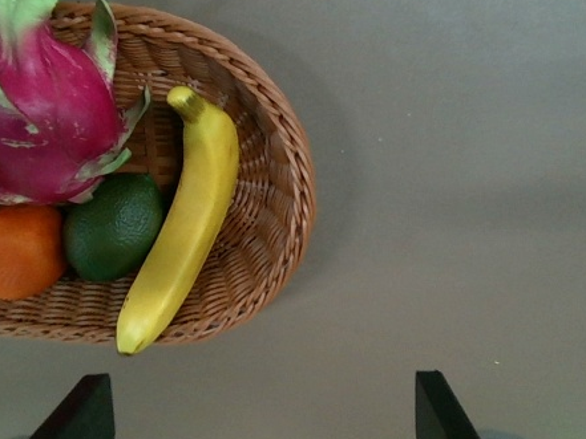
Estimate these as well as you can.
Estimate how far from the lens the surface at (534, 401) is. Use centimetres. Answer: 48.6
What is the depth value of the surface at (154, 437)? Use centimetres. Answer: 50.7
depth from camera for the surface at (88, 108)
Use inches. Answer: 12.0
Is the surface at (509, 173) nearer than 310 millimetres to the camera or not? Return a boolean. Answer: False
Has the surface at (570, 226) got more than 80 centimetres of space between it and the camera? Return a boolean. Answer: False
